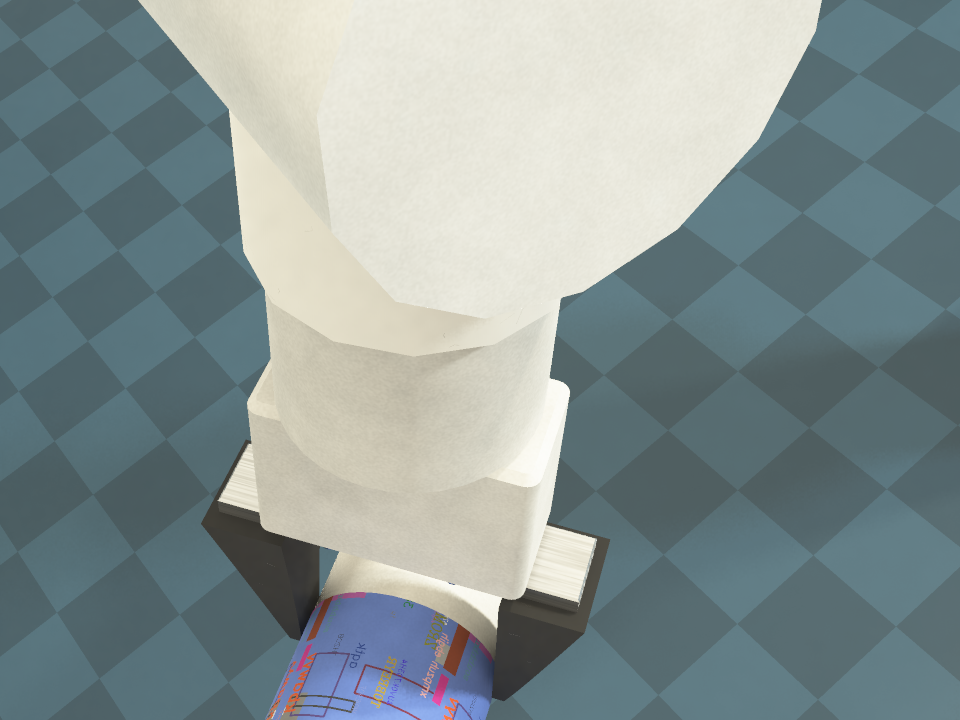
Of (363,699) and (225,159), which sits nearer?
(363,699)

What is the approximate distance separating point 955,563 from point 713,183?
46.9cm

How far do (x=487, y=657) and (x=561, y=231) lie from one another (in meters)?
0.204

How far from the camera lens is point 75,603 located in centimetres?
73.6

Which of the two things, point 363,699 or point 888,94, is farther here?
point 888,94

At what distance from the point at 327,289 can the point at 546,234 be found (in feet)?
0.163

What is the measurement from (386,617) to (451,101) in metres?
0.224

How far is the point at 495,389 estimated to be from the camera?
274 millimetres

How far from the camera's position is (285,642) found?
0.695m

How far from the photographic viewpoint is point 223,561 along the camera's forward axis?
2.398ft

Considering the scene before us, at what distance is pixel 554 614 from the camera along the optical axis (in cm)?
34.4

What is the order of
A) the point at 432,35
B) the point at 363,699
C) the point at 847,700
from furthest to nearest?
the point at 847,700
the point at 363,699
the point at 432,35

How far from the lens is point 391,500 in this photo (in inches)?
12.62

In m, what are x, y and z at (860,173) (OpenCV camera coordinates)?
(0.226, -0.111, 0.789)

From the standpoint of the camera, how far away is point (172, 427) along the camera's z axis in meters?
0.792

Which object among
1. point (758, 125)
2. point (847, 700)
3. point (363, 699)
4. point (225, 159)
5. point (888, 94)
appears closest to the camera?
point (758, 125)

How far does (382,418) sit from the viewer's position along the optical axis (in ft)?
0.898

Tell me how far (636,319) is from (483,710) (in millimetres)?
407

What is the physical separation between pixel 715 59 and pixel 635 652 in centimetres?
48.1

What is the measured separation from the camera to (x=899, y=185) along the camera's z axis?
77.8cm

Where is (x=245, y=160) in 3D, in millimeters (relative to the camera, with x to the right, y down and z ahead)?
(-43, -37, 244)

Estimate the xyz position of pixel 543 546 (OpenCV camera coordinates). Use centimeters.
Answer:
(1.7, 4.9, 35.1)
